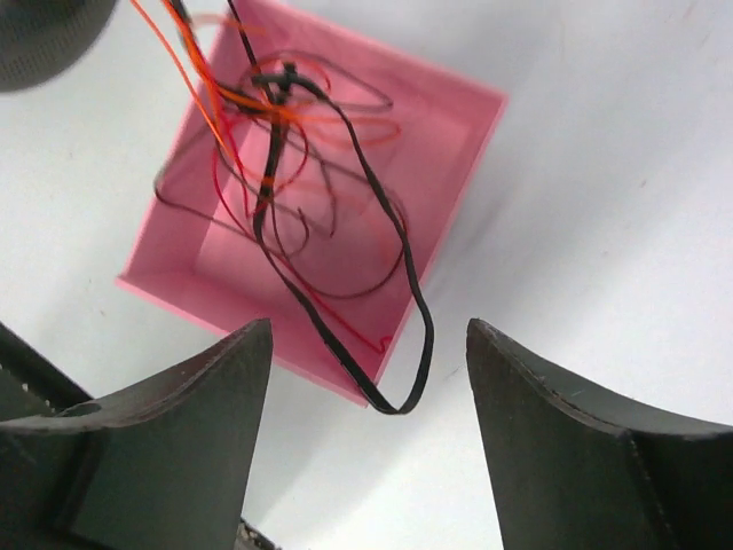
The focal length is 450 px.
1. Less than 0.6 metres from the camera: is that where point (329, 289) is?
Yep.
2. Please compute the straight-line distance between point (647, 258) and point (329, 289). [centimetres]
20.5 centimetres.
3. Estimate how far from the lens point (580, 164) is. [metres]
0.285 metres.
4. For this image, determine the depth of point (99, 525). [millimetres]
61 millimetres.
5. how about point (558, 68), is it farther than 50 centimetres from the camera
Nope.
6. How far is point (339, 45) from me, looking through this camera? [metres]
0.245 metres.
